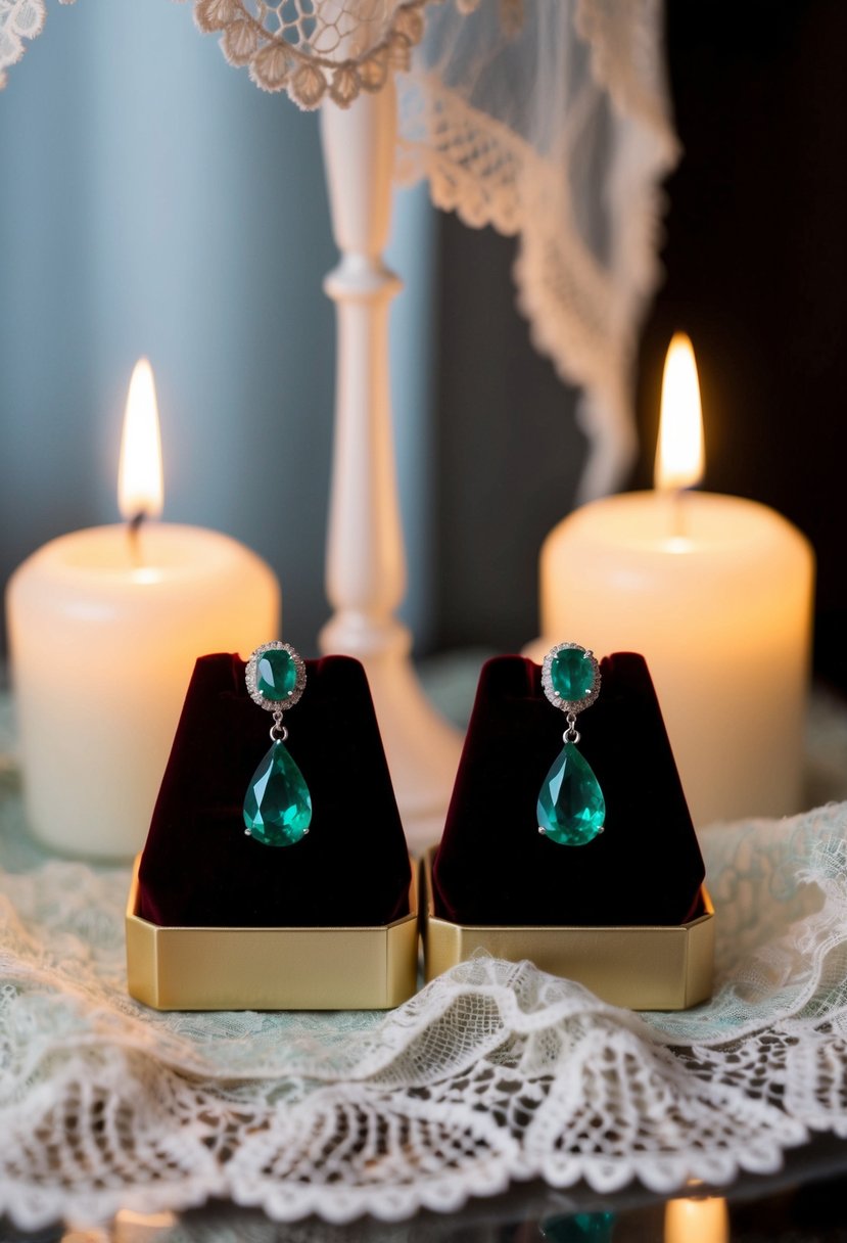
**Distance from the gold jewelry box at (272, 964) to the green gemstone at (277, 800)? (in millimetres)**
33mm

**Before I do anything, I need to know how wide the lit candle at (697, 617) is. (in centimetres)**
6.2cm

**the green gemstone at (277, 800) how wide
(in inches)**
0.5in

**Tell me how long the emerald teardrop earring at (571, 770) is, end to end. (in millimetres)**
36mm

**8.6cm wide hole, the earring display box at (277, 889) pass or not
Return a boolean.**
true

